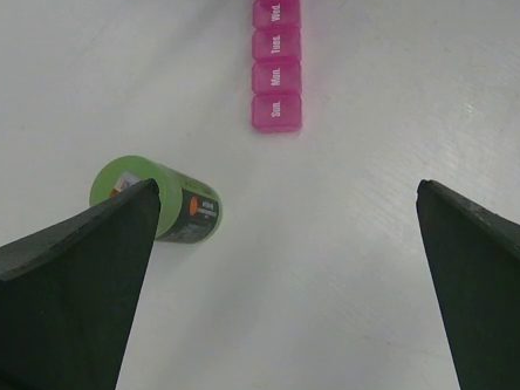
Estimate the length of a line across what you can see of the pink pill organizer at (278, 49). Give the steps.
Physical size ≈ 3.8 cm
Opposite edges: (253, 22), (300, 22)
Size in pixels = 300 − 253 = 47 px
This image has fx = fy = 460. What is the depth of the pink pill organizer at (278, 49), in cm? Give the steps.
Depth = focal length × physical size / size in pixels = 460 × 3.8 / 47 = 37.2 cm
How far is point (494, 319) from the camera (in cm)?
9.2
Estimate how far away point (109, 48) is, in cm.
42.3
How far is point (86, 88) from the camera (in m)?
0.42
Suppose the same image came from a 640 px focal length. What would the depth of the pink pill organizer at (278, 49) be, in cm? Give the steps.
Depth = focal length × physical size / size in pixels = 640 × 3.8 / 47 = 51.7 cm
